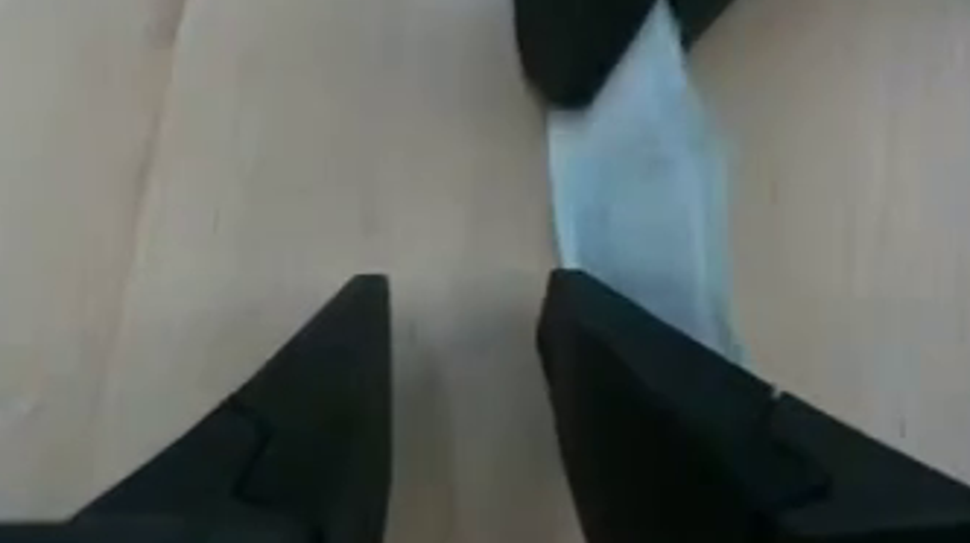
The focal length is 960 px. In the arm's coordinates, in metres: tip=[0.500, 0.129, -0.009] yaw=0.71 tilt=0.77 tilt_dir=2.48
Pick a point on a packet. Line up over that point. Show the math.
Packet: at (644, 199)
Spot straight below the gripper: (495, 328)
Error right in the picture ≈ 0.017 m
Error up in the picture ≈ 0.013 m
Picture right, in the arm's axes = (cos(yaw), sin(yaw)) = (cos(0.71), sin(0.71)) = (0.758, 0.652)
Picture up, in the arm's axes = (-sin(yaw), cos(yaw)) = (-0.652, 0.758)
Move = error right · picture right + error up · picture up = 0.017 · (0.758, 0.652) + 0.013 · (-0.652, 0.758) = (0.004, 0.021) m
New position = tip + move = (0.500, 0.129) + (0.004, 0.021) = (0.504, 0.150) m
Length of the move = √(0.004² + 0.021²) = 0.021 m
Lined up before moving (within 0.02 m)? 0.021 ≥ 0.02, so no
